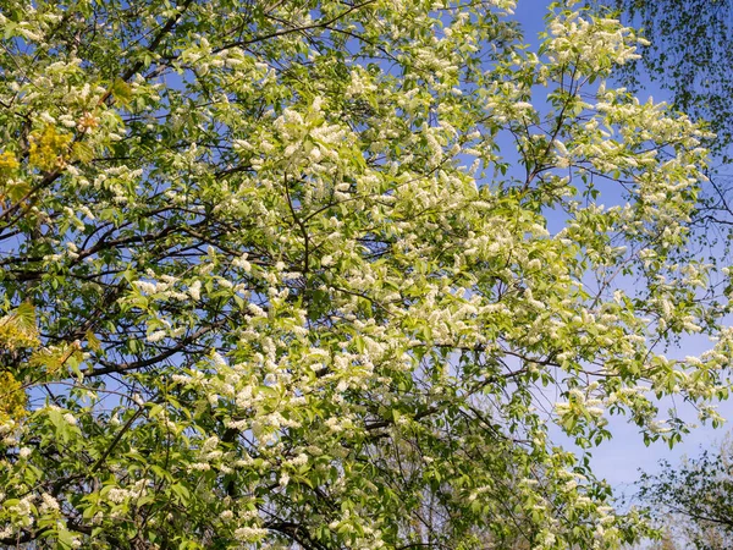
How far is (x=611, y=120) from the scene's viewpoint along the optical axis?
5785 mm

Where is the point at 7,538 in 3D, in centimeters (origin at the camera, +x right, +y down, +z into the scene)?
(-187, 138, 418)

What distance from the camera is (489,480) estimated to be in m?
5.04

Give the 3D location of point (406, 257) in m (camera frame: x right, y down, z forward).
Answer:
(0.24, -0.11, 4.88)

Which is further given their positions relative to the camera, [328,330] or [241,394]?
[328,330]

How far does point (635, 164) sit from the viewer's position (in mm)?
5344

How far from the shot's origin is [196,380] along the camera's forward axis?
12.3ft

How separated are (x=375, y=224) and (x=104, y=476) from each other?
2.08 m

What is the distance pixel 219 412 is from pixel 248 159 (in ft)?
6.13

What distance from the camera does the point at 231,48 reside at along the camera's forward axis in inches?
218

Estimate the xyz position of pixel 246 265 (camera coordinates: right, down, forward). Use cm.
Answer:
(-63, -5, 422)

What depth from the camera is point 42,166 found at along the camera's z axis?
7.51ft

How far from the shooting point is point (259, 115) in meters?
6.08

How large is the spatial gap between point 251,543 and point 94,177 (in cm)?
269

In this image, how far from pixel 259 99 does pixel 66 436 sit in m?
3.21

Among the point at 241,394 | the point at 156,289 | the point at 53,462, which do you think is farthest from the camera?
the point at 53,462

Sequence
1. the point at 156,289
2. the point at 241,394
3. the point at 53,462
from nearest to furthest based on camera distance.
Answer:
1. the point at 241,394
2. the point at 156,289
3. the point at 53,462

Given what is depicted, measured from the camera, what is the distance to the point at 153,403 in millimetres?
3695

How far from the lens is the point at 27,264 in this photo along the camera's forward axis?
5543mm

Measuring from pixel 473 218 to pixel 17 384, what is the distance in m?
3.06

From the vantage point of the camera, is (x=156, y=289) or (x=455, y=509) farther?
(x=455, y=509)

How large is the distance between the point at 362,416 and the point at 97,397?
1.62m

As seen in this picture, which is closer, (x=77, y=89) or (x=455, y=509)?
(x=77, y=89)
